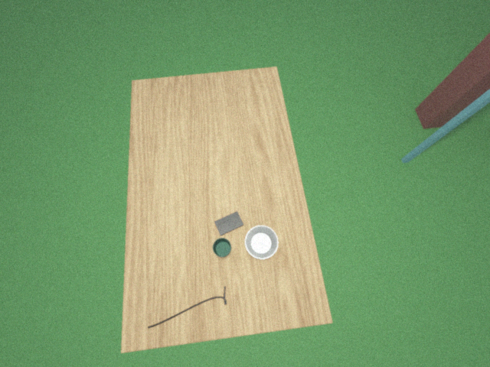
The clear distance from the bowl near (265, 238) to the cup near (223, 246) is 0.044 m.
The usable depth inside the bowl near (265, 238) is 0.029 m.
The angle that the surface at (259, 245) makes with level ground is 0°.
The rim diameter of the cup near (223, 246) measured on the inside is 0.054 m.
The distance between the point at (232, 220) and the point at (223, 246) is 0.089 m.
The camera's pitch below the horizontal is 69°.
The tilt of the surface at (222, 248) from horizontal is 0°.
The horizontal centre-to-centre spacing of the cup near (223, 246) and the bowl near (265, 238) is 0.125 m.
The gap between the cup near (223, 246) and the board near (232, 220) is 0.016 m.
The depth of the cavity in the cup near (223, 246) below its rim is 0.046 m.
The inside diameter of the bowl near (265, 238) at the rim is 0.101 m.
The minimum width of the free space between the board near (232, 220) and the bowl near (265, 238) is 0.038 m.
